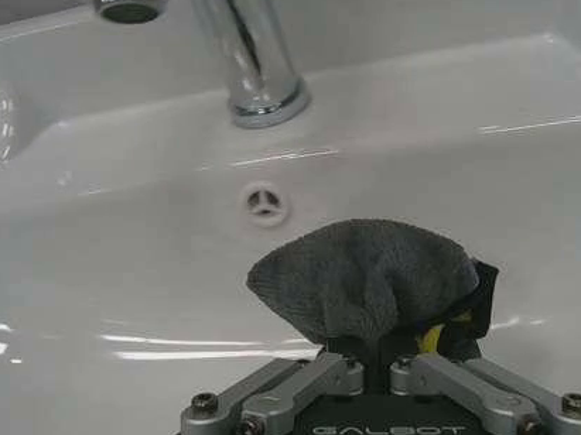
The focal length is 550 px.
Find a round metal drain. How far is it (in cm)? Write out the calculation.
Location: (266, 205)
Endpoints: (243, 204), (287, 204)
Size in pixels = 287 − 243 = 44 px
Real size ≈ 2.5 cm
Distance from the camera = focal length × real size ÷ size in pixels = 550 × 2.5 ÷ 44 = 31.2 cm
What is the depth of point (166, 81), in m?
0.37
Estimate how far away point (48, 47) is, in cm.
36.5
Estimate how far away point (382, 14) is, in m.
0.33
